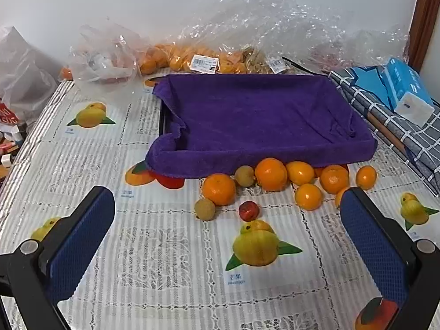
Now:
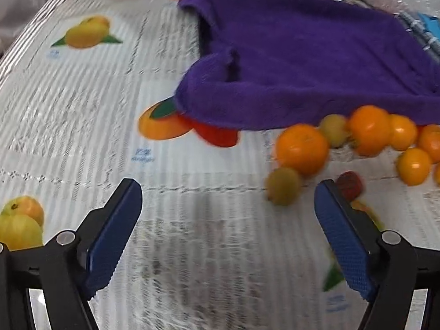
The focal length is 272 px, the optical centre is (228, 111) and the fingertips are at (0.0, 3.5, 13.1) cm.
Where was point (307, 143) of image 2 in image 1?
[218, 185]
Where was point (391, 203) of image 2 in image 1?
[289, 222]
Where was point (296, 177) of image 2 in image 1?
[213, 206]
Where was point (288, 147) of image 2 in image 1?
[208, 188]
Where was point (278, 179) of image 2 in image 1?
[201, 207]
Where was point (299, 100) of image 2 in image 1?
[219, 159]
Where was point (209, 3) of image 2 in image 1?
[171, 92]
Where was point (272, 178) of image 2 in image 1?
[197, 205]
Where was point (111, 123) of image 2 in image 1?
[109, 176]
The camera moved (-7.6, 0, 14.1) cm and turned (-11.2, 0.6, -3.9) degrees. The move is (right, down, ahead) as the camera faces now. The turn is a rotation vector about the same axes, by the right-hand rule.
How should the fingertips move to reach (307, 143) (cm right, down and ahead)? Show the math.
In image 1: (218, 185)
Lens distortion: small
Corrected for the turn = (218, 185) rotated by (11.2, -0.6, 3.9) degrees = (212, 129)
Disparity in x = 212 − 307 = -95 px
Pixels from centre = 212 − 228 = -16 px
Depth = (focal length × move right − pixels from centre × move ahead) / disparity = (272 × (-7.6) − (-16) × 14.1) / (-95) = (-2067.2 − (-225.6)) / (-95) = -1841.6 / (-95) = 19.4 cm
Right of the camera ≈ 5.8 cm
Down from the camera ≈ 2.4 cm
From the fingertips = (right, down, depth) − fingertips = (5.8, 2.4, 19.4) − (0.0, 3.5, 13.1) = (5.8, -1.1, 6.3) cm
Is that point where the fingertips would close? no
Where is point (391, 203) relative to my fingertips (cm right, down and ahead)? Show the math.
In image 1: (289, 222)
Lens distortion: too large to triangulate
Estimated depth ≈ 19.0 cm
Right of the camera ≈ 13.8 cm
Down from the camera ≈ 7.8 cm
From the fingertips = (right, down, depth) − fingertips = (13.8, 7.8, 19.0) − (0.0, 3.5, 13.1) = (13.8, 4.3, 5.9) cm
Is that point where the fingertips would close? no
